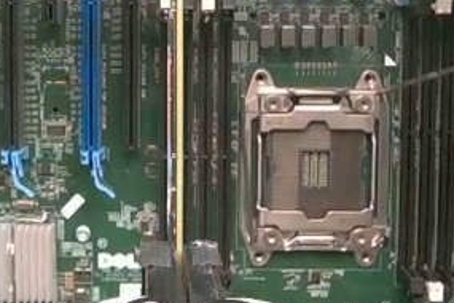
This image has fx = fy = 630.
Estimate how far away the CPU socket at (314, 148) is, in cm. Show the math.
True size ≈ 8.4 cm
Edges: (314, 88), (314, 251)
Size in the image = 251 - 88 = 163 px
Depth = focal length · true size / size in the image = 630 · 8.4 / 163 = 32.5 cm
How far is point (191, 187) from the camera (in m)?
0.326
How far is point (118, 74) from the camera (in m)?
0.328
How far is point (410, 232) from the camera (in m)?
0.325
